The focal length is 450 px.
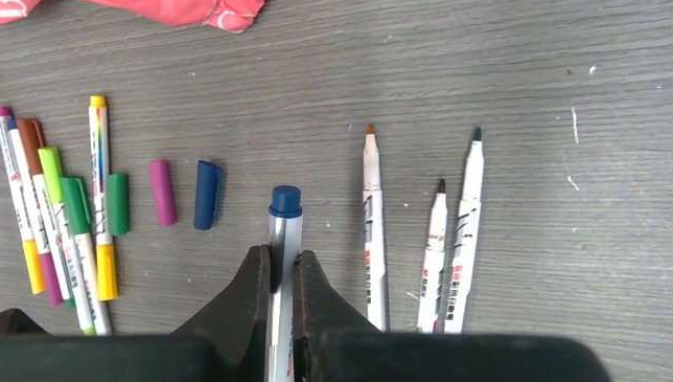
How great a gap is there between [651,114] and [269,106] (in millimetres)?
181

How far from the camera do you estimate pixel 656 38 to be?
206 mm

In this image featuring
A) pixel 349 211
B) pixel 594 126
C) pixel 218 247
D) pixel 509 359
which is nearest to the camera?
pixel 509 359

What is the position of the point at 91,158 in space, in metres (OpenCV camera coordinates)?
(-0.169, -0.022, 0.296)

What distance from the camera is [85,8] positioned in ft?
0.926

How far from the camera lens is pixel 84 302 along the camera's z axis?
0.992 feet

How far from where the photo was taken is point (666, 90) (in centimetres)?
20.7

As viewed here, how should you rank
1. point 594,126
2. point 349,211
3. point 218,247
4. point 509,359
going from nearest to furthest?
1. point 509,359
2. point 594,126
3. point 349,211
4. point 218,247

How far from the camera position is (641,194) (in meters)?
0.214

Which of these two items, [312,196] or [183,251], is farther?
[183,251]

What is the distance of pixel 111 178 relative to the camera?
0.918ft

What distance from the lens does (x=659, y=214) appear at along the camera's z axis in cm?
21.3

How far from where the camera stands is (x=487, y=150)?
22.9 cm

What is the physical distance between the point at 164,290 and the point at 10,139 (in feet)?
0.520

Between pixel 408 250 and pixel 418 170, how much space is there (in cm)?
4.3

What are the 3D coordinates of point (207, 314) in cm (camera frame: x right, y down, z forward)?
(-2.6, 2.4, 8.6)

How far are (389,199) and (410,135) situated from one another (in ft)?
0.114

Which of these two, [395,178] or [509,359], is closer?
[509,359]

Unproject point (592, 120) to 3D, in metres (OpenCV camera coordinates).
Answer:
(0.114, -0.031, 0.216)

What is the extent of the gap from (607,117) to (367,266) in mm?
130

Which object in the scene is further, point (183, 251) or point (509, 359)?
point (183, 251)

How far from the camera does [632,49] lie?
209mm

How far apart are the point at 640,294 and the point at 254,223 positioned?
0.644 feet
